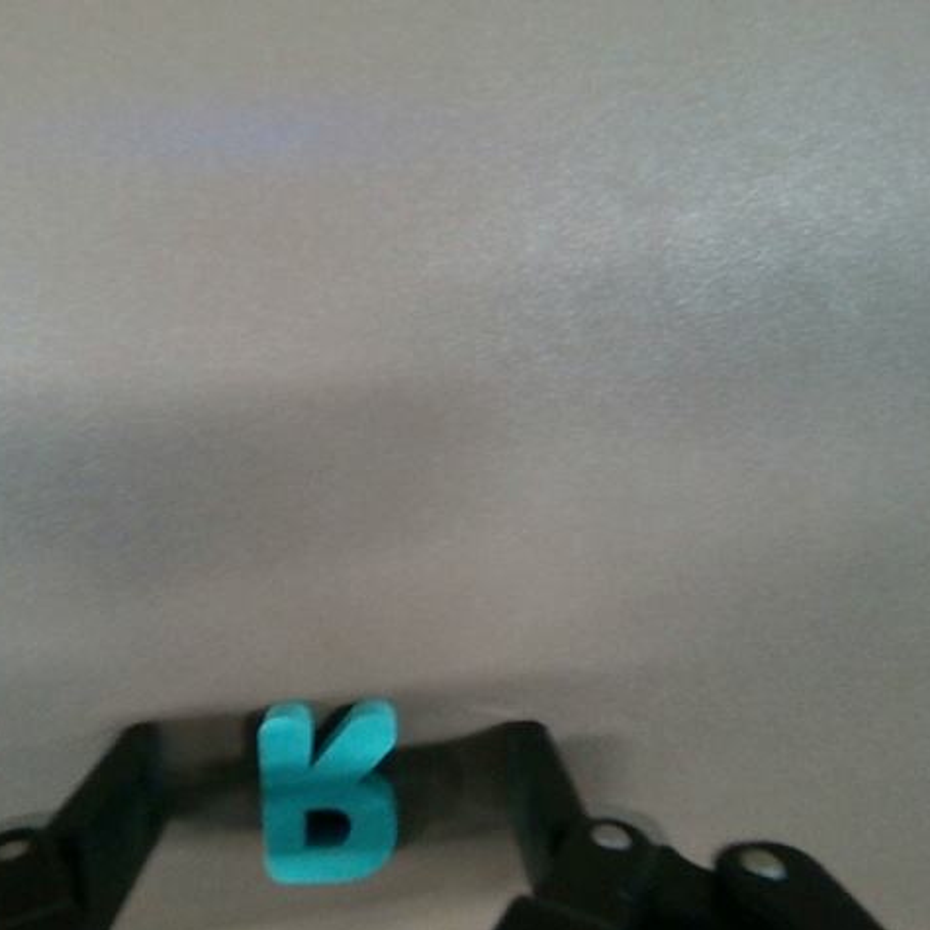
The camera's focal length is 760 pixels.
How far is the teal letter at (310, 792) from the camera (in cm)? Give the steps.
Physical size ≈ 2.6 cm
Edge pixels: (260, 795), (393, 789)
Size in the image = √((393 - 260)² + (795 - 789)²) = 133 px
Distance from the camera = focal length · physical size / size in the image = 760 · 2.6 / 133 = 14.9 cm
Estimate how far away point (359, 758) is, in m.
0.14
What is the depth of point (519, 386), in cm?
14.1
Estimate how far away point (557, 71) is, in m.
0.13
